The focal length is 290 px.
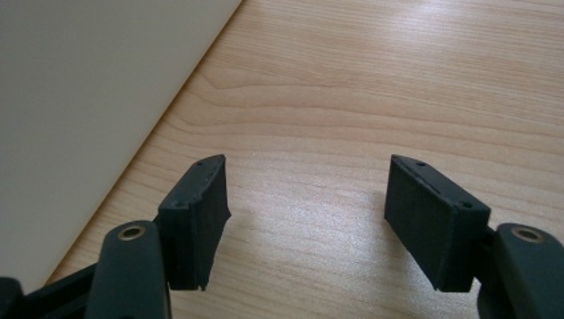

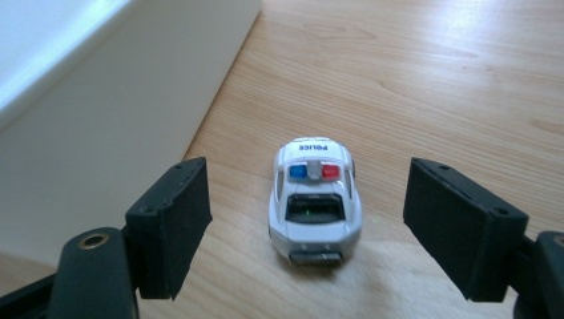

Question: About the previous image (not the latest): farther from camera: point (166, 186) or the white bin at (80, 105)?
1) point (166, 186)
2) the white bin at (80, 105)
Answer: 1

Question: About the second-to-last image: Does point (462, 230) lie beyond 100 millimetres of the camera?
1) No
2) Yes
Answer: 1

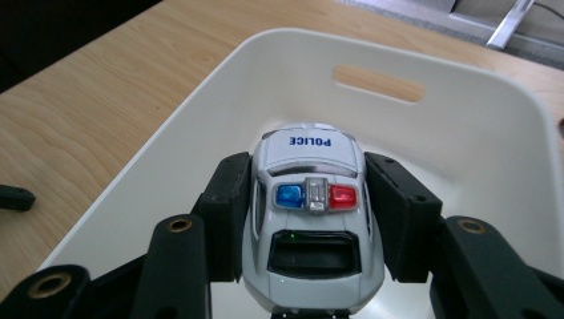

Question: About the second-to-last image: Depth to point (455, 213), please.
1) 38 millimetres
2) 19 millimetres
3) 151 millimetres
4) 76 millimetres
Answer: 4

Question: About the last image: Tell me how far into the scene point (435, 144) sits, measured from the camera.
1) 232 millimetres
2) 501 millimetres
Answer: 1

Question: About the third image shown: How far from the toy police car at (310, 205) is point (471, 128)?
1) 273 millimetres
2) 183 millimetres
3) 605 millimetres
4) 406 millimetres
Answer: 2

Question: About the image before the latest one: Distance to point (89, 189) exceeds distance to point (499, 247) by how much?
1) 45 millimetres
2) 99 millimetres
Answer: 1

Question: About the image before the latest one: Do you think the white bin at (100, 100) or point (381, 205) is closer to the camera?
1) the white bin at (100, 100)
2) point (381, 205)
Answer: 1

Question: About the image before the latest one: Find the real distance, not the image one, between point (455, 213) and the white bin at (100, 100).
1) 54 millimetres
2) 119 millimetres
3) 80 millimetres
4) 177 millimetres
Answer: 2

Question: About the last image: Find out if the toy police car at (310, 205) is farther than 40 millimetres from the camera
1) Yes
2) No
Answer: 1

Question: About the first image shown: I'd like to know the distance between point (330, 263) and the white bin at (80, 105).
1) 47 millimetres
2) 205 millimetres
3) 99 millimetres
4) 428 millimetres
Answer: 3

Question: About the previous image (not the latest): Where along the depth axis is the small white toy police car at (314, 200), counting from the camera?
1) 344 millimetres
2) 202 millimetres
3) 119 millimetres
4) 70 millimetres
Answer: 3

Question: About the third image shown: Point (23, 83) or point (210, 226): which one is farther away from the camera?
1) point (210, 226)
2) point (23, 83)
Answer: 2

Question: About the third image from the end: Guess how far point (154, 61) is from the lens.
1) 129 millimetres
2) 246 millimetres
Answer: 1

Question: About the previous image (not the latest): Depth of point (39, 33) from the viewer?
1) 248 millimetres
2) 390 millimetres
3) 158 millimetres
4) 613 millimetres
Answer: 1

